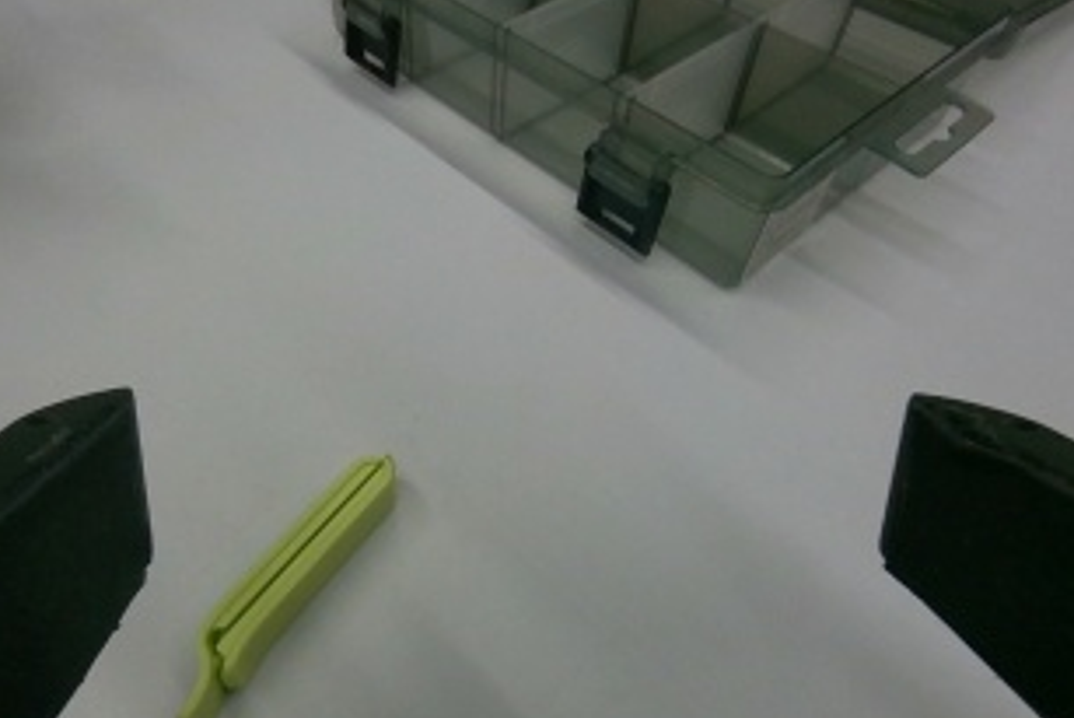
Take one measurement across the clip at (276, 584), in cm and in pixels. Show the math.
True size ≈ 1.2 cm
Edges: (257, 569), (303, 607)
Size in the image = √((303 − 257)² + (607 − 569)²) = 60 px
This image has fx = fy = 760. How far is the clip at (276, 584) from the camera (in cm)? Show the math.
Distance = focal length × true size / size in the image = 760 × 1.2 / 60 = 15.2 cm
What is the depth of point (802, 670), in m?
0.153
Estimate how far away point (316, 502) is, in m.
0.165
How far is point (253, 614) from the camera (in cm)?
14.9
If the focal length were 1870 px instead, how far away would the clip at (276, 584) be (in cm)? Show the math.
Distance = focal length × true size / size in the image = 1870 × 1.2 / 60 = 37.4 cm
